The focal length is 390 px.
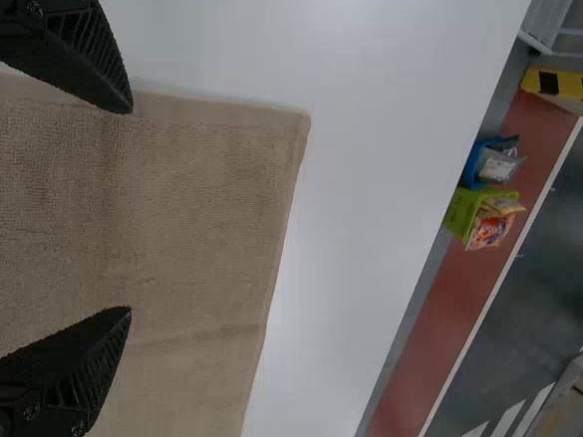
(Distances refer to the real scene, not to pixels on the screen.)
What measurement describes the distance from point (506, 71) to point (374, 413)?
85.46 inches

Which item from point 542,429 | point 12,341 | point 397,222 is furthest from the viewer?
point 542,429

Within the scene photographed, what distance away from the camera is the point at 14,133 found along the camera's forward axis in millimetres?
208

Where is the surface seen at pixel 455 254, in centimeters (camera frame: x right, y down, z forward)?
(94.8, 20.7, 226.9)

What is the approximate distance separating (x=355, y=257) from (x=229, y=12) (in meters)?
0.267

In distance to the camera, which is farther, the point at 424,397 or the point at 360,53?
the point at 424,397

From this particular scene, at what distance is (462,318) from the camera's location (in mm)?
2734

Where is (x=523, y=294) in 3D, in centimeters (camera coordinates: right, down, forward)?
(190.2, 62.1, 322.2)

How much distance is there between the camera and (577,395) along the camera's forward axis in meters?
6.377

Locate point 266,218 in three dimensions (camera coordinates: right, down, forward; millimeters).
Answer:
(-21, 0, 326)

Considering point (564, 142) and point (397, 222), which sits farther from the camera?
point (564, 142)

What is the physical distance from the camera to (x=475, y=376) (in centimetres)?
345.4

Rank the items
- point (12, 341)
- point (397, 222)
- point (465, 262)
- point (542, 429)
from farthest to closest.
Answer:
point (542, 429), point (465, 262), point (397, 222), point (12, 341)

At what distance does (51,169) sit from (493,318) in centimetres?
342.5

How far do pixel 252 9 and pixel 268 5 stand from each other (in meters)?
0.012

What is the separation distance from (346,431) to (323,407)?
103 millimetres

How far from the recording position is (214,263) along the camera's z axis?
318 millimetres

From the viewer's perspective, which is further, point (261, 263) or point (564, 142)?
point (564, 142)

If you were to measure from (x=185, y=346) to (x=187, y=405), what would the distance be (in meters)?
0.069

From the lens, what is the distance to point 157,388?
0.340 m

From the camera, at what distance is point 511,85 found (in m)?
1.857

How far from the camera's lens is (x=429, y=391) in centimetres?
297.4

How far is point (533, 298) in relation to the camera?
3.415m
